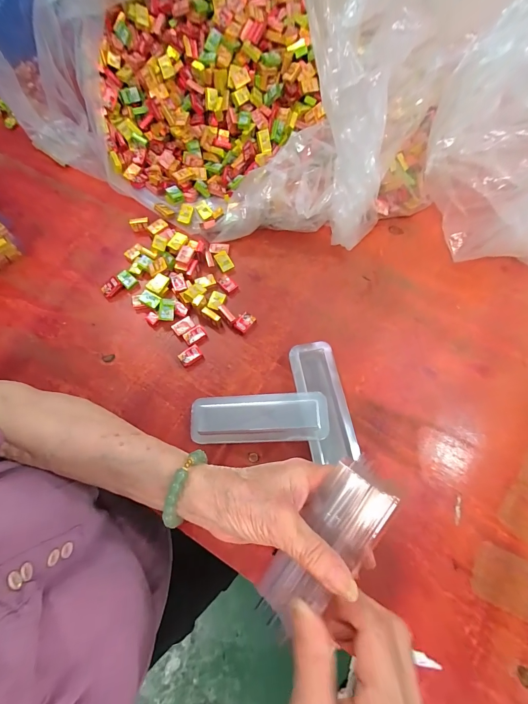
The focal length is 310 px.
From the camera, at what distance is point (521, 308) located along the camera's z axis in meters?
0.40

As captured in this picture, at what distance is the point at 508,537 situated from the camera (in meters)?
0.30

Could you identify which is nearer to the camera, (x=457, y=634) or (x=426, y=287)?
(x=457, y=634)

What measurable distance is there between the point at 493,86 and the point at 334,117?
174mm

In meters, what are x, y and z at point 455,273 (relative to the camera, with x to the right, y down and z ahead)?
(0.252, -0.104, 0.424)

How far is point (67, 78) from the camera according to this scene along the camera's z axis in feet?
1.45

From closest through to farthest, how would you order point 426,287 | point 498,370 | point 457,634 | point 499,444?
point 457,634 < point 499,444 < point 498,370 < point 426,287

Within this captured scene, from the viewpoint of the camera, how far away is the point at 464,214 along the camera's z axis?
413 mm

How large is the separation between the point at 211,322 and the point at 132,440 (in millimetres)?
173

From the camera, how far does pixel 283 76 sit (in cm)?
45.9

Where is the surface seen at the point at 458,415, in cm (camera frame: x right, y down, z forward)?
(21.1, 6.9, 34.7)

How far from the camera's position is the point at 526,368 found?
37.0 cm

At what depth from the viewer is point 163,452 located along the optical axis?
0.25 metres

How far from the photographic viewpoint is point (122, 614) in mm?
259

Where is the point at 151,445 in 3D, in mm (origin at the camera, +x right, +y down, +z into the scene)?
(-92, 76, 251)

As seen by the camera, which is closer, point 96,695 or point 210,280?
point 96,695

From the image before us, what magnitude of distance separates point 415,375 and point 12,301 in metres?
0.50

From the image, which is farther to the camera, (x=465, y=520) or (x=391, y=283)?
(x=391, y=283)

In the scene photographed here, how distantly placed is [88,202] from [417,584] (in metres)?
0.62

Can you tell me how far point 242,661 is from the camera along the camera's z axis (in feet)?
2.58

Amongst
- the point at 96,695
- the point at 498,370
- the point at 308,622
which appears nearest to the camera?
the point at 308,622

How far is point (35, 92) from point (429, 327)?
0.81m

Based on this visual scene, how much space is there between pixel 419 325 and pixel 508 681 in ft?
1.10
